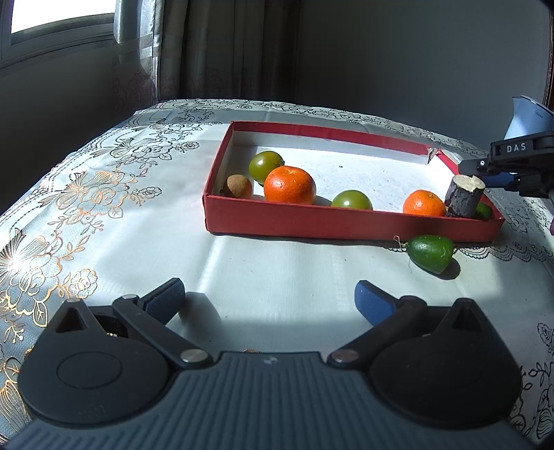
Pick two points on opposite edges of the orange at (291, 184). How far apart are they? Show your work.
Physical size ≈ 4.2 cm
Edge pixels: (264, 182), (315, 187)
Size in the image = √((315 - 264)² + (187 - 182)²) = 51 px
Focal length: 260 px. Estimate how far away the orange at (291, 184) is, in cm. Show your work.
Depth = focal length · physical size / size in the image = 260 · 4.2 / 51 = 21.4 cm
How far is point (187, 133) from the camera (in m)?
0.370
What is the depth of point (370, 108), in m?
1.141
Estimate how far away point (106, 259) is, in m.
0.161
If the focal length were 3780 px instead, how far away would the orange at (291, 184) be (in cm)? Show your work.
Depth = focal length · physical size / size in the image = 3780 · 4.2 / 51 = 311.3 cm
